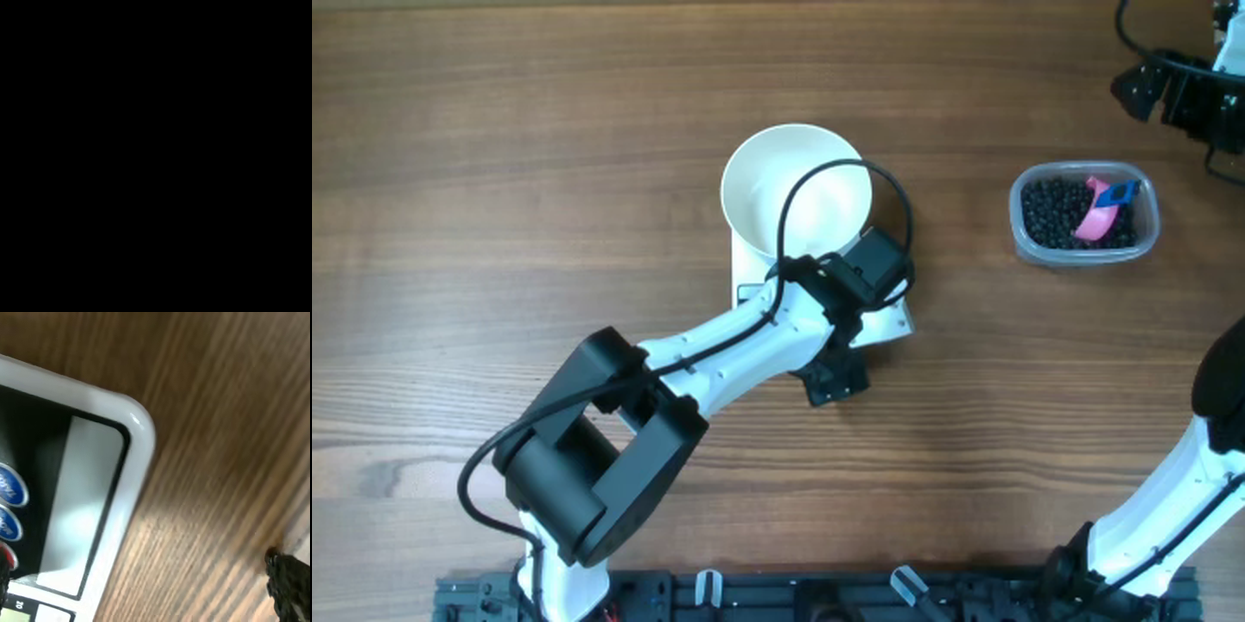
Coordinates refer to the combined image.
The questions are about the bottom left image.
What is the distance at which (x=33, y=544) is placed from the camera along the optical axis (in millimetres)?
90

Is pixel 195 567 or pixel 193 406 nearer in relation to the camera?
pixel 193 406

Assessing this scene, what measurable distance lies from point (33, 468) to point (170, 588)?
0.070 meters

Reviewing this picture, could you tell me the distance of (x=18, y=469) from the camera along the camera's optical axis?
7.9cm

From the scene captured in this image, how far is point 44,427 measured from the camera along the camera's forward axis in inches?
2.93

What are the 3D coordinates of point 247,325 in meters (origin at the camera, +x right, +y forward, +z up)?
(0.025, 0.076, 0.038)

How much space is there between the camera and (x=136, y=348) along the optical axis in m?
0.081

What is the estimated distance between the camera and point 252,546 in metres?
0.099

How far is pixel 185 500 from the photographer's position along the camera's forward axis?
9.6 centimetres

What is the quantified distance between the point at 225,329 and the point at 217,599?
95 millimetres

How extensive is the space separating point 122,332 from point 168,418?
0.028 meters

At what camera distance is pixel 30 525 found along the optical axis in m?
0.087

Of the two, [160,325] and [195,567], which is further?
[195,567]

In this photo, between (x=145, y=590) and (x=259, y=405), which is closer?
(x=259, y=405)

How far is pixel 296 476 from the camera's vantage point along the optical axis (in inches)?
3.49

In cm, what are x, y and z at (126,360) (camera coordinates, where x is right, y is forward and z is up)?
(-0.9, 8.3, 3.2)

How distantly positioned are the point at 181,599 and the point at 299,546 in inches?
1.91

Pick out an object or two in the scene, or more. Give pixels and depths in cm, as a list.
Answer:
- scale (95, 454): 7.7 cm
